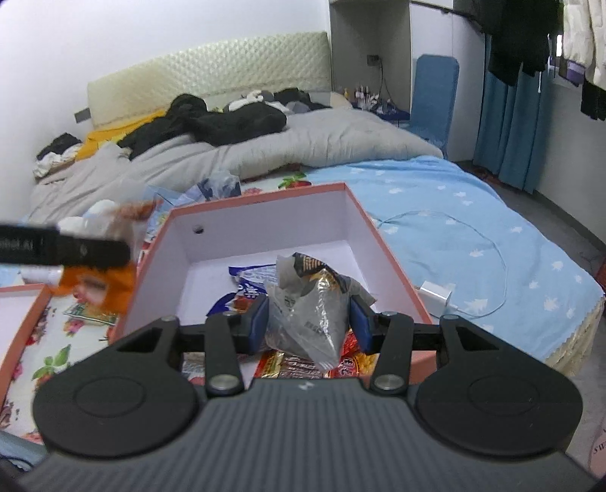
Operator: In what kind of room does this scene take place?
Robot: A bedroom
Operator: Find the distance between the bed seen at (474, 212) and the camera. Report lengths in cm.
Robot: From the viewpoint of this photo, the bed seen at (474, 212) is 57 cm away.
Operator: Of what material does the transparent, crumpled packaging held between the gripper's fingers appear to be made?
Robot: Plastic
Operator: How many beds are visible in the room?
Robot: There is one bed.
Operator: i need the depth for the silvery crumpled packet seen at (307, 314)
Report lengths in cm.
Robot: The silvery crumpled packet seen at (307, 314) is at a depth of 12 cm.
